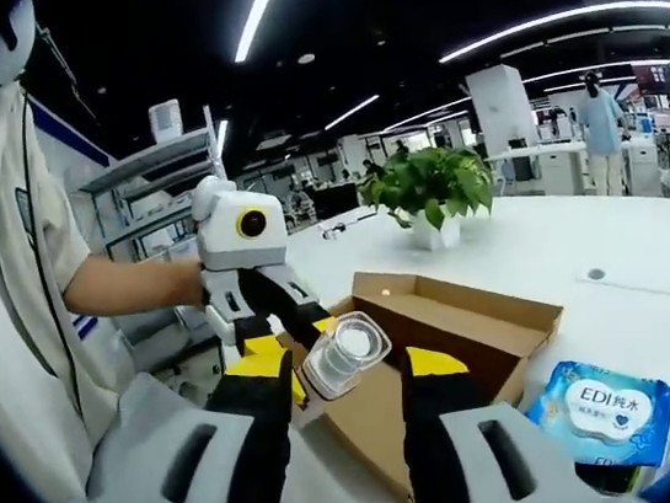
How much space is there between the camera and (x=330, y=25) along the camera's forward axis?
205.2cm

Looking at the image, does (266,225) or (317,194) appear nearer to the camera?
(266,225)

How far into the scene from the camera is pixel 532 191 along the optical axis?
3072 mm

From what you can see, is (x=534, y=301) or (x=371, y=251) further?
(x=371, y=251)

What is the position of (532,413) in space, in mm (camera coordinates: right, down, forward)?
(170, 147, 143)

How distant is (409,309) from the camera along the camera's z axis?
1.200 ft

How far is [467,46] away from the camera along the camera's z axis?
8.747 feet

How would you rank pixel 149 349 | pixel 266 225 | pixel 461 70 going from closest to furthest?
pixel 266 225 → pixel 149 349 → pixel 461 70

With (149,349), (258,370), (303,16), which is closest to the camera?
(258,370)

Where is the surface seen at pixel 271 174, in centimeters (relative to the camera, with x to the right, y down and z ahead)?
(-153.7, -183.2, 586.7)

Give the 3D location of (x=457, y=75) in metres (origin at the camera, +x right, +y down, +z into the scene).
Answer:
(2.639, -3.785, 4.192)

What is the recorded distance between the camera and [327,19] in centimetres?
192.5

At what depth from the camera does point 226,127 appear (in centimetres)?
408.4

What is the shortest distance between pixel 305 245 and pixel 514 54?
5602mm

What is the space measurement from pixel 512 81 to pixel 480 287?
5.634 meters

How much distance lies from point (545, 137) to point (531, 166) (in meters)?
1.089

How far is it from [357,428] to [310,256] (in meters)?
0.841

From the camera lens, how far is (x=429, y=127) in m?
5.302

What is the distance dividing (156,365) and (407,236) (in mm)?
1642

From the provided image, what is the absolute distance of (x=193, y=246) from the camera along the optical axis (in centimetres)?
206.4

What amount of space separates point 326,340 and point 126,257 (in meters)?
3.533

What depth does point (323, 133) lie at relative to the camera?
571.1cm

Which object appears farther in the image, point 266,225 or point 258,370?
point 266,225
